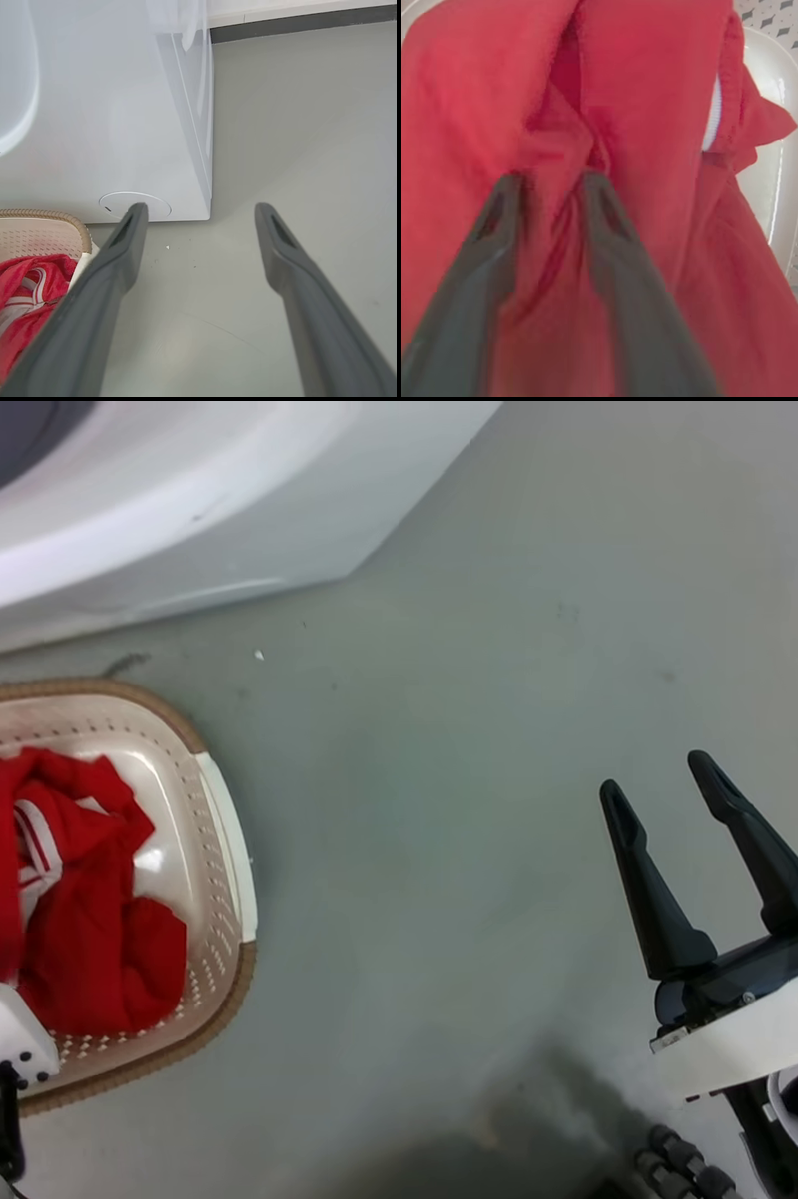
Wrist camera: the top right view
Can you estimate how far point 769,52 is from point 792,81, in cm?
2.3cm

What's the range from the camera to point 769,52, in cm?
22.9cm

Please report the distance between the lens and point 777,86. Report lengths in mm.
239mm

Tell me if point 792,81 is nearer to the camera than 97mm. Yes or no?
no

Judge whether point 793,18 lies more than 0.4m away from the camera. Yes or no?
no

